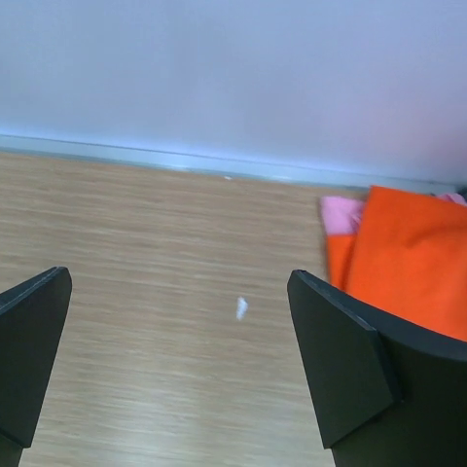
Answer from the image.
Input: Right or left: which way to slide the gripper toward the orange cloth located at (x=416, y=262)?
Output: right
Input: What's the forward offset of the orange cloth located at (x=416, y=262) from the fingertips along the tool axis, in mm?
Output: 175mm
